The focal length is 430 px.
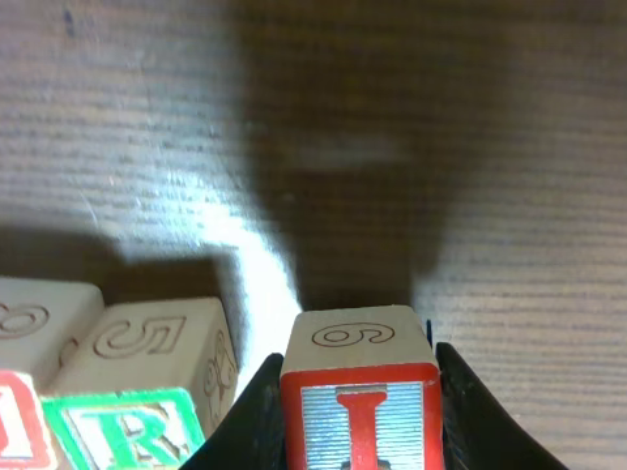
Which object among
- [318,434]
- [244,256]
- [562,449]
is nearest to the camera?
[318,434]

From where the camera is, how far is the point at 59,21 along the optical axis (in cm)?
8.3

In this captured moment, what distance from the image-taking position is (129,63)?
86 millimetres

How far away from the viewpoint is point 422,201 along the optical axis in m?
0.10

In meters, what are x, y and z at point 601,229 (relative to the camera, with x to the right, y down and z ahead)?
(0.073, -0.001, 0.100)

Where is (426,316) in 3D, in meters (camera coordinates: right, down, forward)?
(0.031, 0.022, 0.114)

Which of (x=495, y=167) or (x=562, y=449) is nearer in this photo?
(x=495, y=167)

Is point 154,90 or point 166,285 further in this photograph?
point 166,285

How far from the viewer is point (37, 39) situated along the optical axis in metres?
0.09

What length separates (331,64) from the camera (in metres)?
0.09

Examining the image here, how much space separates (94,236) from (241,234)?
34mm

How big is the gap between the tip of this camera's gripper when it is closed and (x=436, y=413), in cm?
2.3

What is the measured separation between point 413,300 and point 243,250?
4.6 centimetres

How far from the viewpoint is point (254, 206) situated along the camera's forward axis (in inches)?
3.93

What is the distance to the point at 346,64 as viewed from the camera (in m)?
0.09

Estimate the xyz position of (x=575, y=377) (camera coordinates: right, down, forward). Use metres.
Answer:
(0.081, 0.044, 0.124)

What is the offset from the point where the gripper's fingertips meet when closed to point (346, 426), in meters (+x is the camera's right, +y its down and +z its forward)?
(-0.002, 0.001, -0.017)

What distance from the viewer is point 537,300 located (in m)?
0.11

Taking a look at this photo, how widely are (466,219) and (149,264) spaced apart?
78 mm

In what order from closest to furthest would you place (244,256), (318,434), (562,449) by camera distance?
(318,434), (244,256), (562,449)

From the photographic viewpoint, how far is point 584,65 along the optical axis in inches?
3.28

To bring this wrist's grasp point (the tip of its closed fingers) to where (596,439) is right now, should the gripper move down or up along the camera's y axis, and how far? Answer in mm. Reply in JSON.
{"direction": "down", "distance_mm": 36}

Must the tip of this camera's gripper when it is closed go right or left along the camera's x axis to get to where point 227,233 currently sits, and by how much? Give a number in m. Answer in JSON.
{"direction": "left", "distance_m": 0.028}

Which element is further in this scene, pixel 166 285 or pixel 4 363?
pixel 166 285

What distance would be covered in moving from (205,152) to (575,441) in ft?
0.49

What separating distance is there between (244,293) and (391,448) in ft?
0.17
